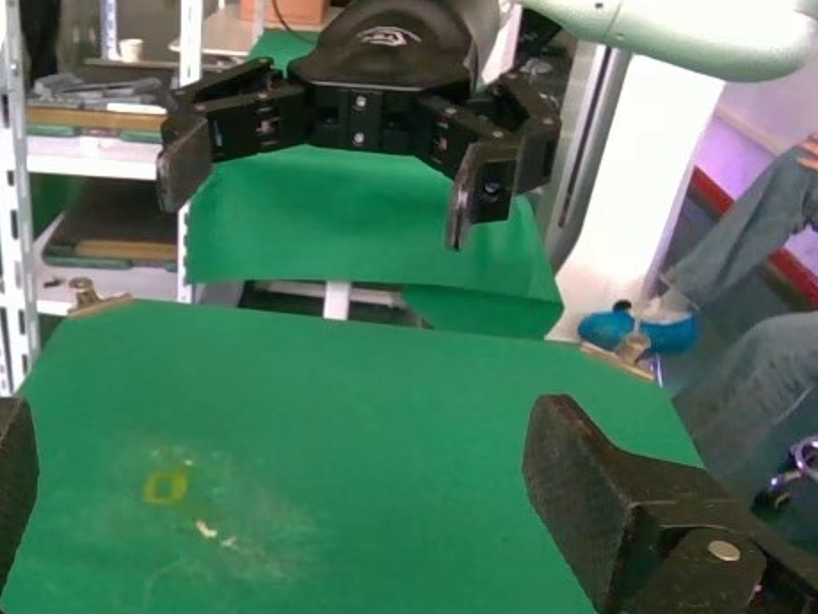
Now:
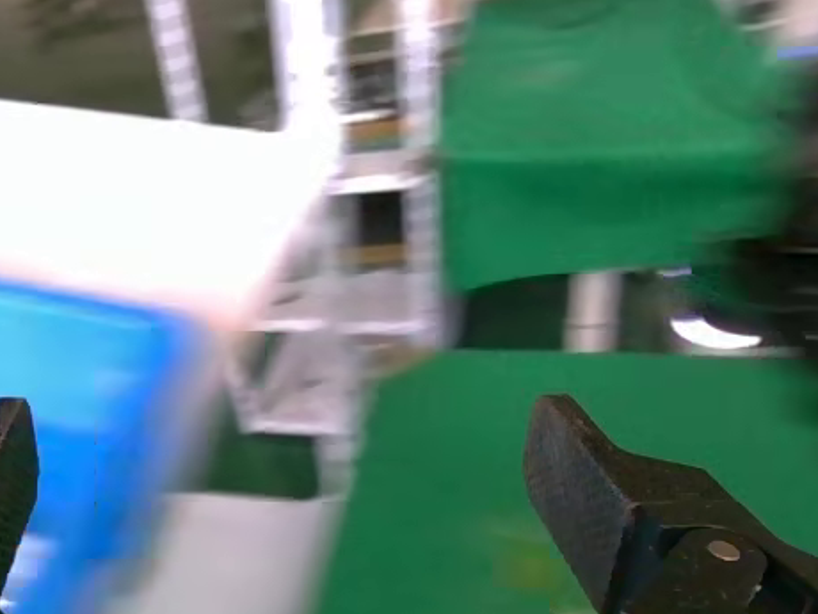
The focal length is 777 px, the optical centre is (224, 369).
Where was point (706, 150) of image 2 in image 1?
[426, 169]
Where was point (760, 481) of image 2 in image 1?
[392, 419]
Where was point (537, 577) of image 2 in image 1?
[173, 491]
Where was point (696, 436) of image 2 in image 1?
[349, 382]
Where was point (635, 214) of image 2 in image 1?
[368, 223]
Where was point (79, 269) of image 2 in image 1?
out of view
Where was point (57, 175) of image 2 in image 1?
out of view
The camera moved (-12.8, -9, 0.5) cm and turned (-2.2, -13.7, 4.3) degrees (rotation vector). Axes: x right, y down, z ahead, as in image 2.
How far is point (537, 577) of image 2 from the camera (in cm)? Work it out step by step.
Match in image 1: (173, 491)
Lens distortion: small
Corrected for the turn = (173, 491) rotated by (2.2, 13.7, -4.3) degrees = (368, 458)
Parallax in x = 368 - 537 = -169 px
Pixels from centre = 368 - 224 = 144 px
Depth = (focal length · move right - pixels from centre · move ahead) / parallax = (777 · (-12.8) - 144 · 0.5) / (-169) = (-9945.6 - 72) / (-169) = -10017.6 / (-169) = 59.3 cm
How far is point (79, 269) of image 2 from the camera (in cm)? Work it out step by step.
Match in image 1: out of view, so can't triangulate
Depth ≈ 50.3 cm
